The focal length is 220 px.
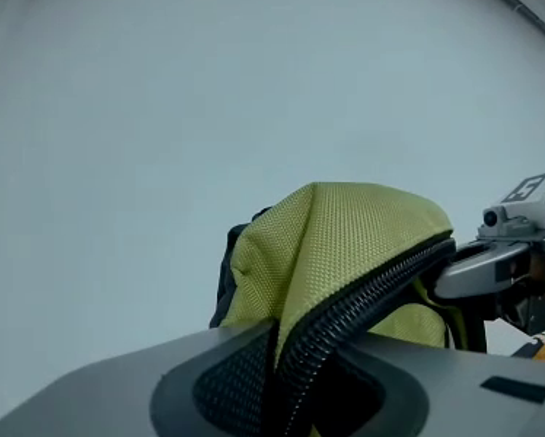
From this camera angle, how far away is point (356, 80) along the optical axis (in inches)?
20.11

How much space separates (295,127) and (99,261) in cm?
53.9

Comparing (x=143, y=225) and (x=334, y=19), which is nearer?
(x=143, y=225)

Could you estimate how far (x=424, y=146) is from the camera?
51.1cm

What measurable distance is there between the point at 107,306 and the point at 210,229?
1.007 feet

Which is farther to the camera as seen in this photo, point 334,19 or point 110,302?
point 334,19

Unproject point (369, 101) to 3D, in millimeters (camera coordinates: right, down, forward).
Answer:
(256, -314, 511)

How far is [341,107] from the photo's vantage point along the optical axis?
500mm

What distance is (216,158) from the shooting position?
0.456 meters

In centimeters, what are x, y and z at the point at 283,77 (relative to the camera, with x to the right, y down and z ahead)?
(2.4, -34.8, 48.5)

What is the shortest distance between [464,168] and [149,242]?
0.839 metres

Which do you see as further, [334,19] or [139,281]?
[334,19]

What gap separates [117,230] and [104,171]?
0.461ft

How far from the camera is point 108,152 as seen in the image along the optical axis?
0.430 metres

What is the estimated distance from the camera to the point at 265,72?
0.480 meters

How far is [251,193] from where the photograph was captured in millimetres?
462

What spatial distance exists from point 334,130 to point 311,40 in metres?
0.290

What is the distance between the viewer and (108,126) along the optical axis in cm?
43.2

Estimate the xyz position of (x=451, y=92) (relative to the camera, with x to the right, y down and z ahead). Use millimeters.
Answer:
(589, -418, 538)

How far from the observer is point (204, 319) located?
0.436 m

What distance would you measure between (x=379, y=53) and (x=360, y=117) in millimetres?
264
